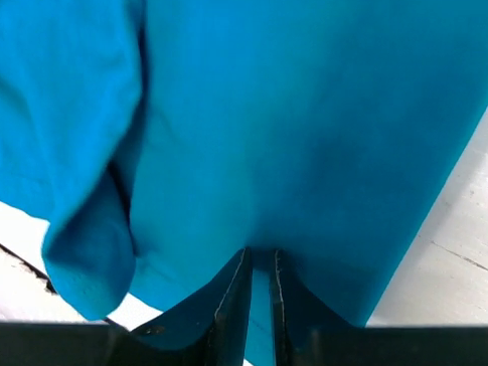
the teal cloth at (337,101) left-right relation to gripper - right
the teal cloth z distance from camera - 10.7 centimetres
